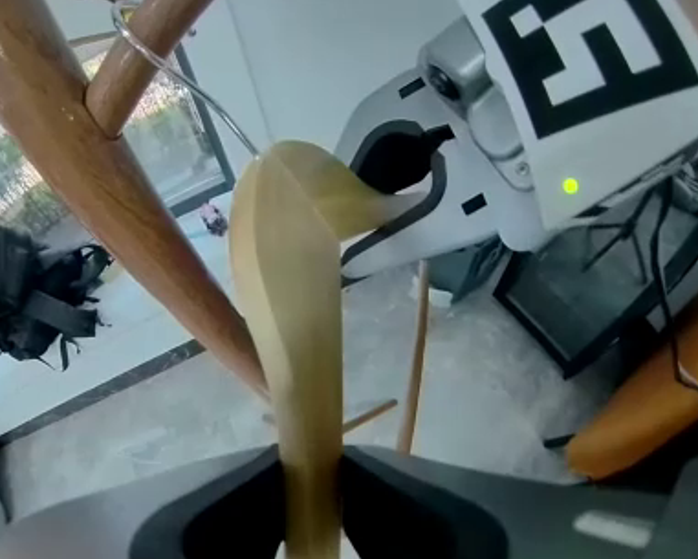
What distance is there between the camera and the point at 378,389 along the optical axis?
0.819 m

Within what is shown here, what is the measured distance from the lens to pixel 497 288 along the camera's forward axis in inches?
37.41

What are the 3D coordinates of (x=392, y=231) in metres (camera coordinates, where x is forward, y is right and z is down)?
(0.148, 0.024, -0.025)

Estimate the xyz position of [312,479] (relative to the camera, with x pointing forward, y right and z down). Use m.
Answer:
(0.079, -0.010, 0.068)

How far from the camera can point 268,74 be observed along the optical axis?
48.0 centimetres

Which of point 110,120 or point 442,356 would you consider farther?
point 442,356

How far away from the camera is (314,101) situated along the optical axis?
0.566 m

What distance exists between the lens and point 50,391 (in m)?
0.599

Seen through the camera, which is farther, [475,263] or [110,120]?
[475,263]

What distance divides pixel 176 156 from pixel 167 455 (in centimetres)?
101.2

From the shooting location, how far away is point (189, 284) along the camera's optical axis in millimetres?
120

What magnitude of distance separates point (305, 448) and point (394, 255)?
0.106 meters

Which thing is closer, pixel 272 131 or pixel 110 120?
pixel 110 120

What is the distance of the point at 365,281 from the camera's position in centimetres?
109.7

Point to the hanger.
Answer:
[286, 319]

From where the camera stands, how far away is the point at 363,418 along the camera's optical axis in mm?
757

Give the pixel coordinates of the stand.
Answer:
(26,81)

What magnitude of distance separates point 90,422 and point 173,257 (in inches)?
48.76

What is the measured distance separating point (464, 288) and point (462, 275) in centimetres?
8.5
